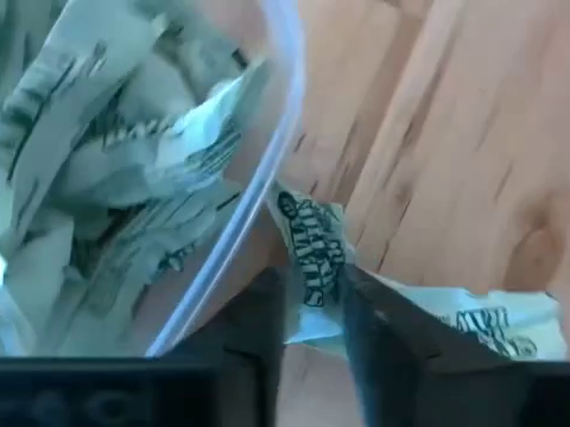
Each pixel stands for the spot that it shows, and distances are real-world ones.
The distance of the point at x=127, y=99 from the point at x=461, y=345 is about 0.078 metres.
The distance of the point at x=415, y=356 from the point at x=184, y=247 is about 0.059 metres.
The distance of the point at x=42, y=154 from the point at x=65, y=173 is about 0.007 metres.
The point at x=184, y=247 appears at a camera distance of 0.096 metres.
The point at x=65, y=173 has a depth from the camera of 0.075 metres.
